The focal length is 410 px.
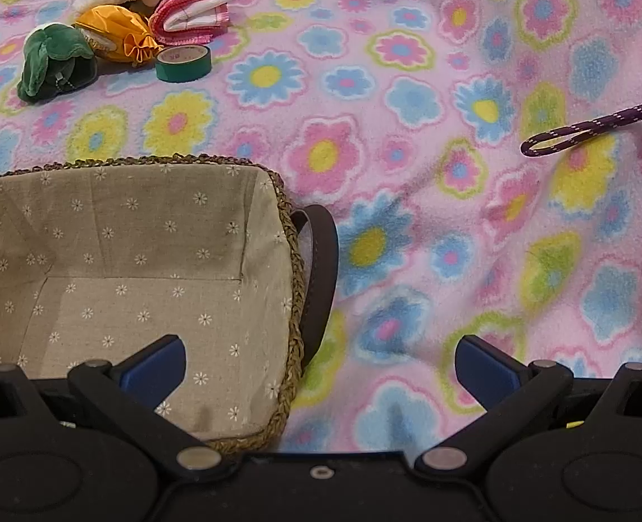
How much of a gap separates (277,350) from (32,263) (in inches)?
9.19

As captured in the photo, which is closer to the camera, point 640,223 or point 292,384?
point 292,384

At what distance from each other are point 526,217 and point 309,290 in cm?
14.6

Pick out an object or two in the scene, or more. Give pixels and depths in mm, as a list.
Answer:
- orange pouch [117, 32]: 291 mm
- woven basket [134, 162]: 266 mm
- green plush [53, 60]: 273 mm
- green tape roll [183, 63]: 300 mm
- pink-edged cloth [196, 7]: 334 mm

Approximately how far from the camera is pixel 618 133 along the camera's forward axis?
188mm

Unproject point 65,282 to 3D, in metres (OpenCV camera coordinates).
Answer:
(-0.209, 0.021, 0.299)

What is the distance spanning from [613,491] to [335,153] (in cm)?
27.6

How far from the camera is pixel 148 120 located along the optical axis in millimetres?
288

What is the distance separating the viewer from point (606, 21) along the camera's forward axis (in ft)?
0.66

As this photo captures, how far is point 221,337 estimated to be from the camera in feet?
0.94

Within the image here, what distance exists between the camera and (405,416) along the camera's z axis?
0.25m

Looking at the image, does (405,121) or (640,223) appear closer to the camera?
(640,223)

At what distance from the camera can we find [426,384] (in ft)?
0.86

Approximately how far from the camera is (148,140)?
0.28 m

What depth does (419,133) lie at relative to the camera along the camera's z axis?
11.92 inches

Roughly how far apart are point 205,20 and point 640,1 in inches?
14.57

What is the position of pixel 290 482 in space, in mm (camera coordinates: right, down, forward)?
(-4, 32, 54)

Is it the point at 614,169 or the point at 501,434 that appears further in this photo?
the point at 614,169
